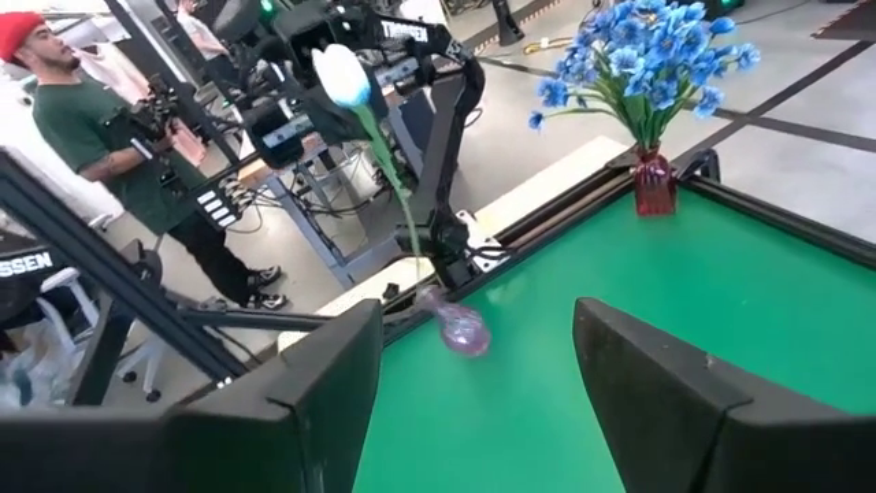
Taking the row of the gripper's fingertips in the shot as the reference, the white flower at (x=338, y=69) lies above it.
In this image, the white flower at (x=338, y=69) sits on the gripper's left.
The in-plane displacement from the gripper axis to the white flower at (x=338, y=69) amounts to 8.9cm to the left and 6.1cm up.
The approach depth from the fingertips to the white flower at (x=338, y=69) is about 28.6cm.
